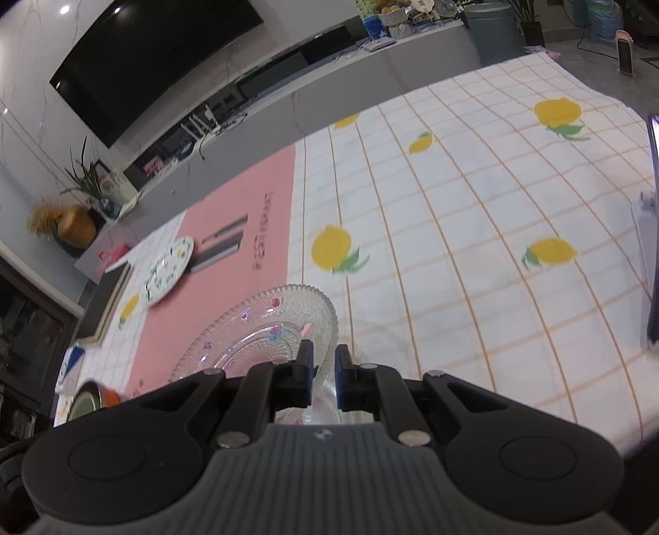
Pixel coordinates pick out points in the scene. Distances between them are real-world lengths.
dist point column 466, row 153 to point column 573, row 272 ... 19.7 centimetres
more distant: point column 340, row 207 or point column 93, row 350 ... Point column 93, row 350
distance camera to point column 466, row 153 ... 31.7 centimetres
